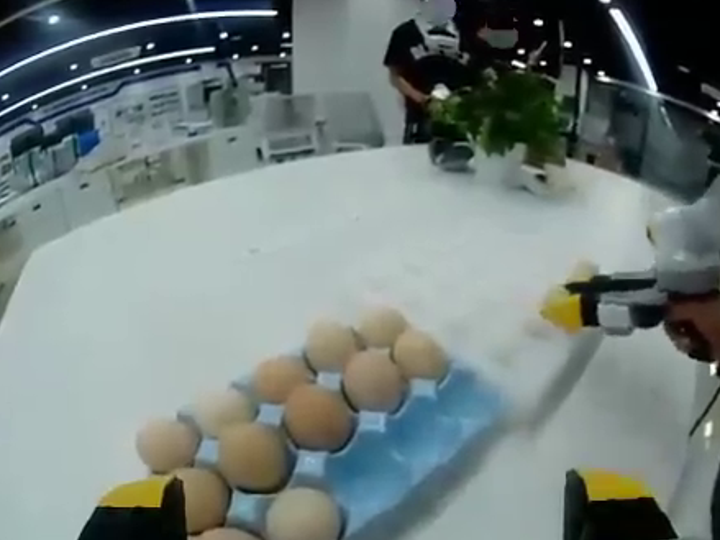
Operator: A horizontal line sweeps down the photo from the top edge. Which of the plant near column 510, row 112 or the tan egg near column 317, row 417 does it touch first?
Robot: The plant.
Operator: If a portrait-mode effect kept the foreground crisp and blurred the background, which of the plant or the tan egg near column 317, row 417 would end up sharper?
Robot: The tan egg.
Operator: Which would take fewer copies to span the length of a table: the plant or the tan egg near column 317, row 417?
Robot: The plant.
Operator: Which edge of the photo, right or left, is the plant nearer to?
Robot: Right.
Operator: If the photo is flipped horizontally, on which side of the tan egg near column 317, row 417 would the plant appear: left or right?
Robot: Left.
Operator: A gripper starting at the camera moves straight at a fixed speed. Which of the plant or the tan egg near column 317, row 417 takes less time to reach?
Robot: The tan egg.
